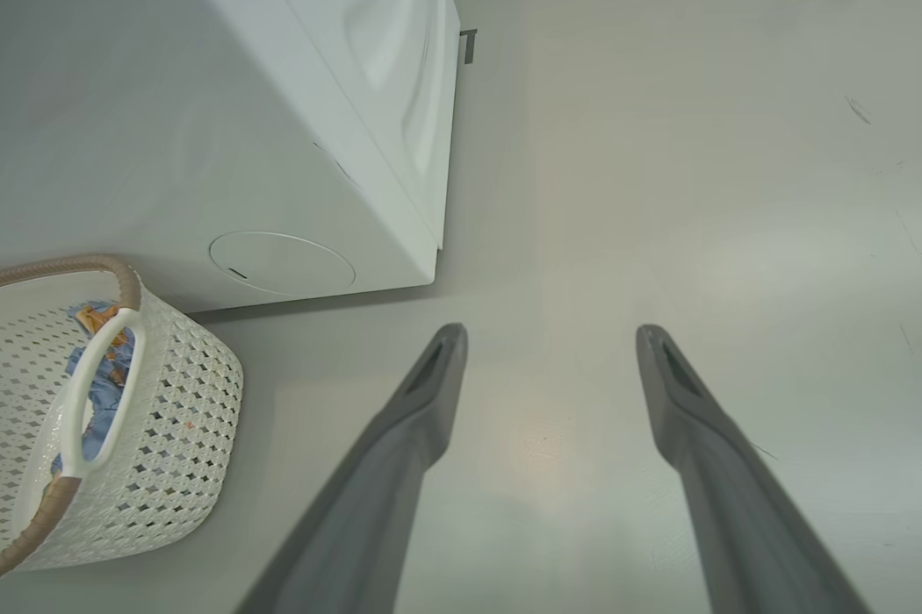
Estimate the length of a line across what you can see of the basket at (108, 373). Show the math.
Actual size ≈ 22.4 cm
Edge pixels: (108, 255), (108, 560)
Size in pixels = 560 − 255 = 305 px
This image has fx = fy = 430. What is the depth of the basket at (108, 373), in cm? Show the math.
Depth = focal length × actual size / size in pixels = 430 × 22.4 / 305 = 31.6 cm
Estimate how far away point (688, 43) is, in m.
0.56
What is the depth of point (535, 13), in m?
0.66
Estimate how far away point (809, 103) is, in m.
0.48
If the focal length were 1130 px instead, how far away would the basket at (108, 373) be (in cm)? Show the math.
Depth = focal length × actual size / size in pixels = 1130 × 22.4 / 305 = 83.0 cm
